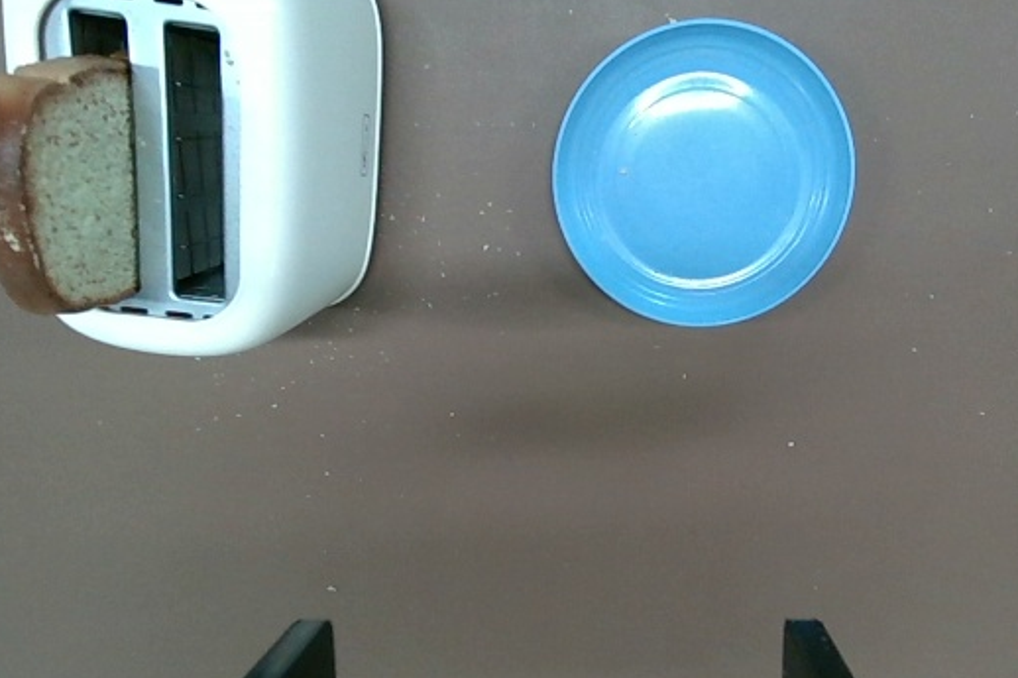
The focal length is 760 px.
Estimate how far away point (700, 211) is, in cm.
52.1
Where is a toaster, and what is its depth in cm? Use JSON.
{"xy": [242, 24], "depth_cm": 34.2}
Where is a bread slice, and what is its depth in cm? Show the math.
Pixel: (56, 162)
Edge pixels: (48, 61), (60, 312)
Size in pixels = √((60 - 48)² + (312 - 61)²) = 251 px
Physical size ≈ 10.4 cm
Distance = focal length × physical size / size in pixels = 760 × 10.4 / 251 = 31.5 cm
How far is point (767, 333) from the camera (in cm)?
55.5
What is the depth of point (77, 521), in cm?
58.4
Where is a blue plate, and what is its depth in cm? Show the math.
Pixel: (706, 162)
Edge pixels: (703, 20), (703, 325)
Size in pixels = 325 - 20 = 305 px
Physical size ≈ 19.6 cm
Distance = focal length × physical size / size in pixels = 760 × 19.6 / 305 = 48.8 cm
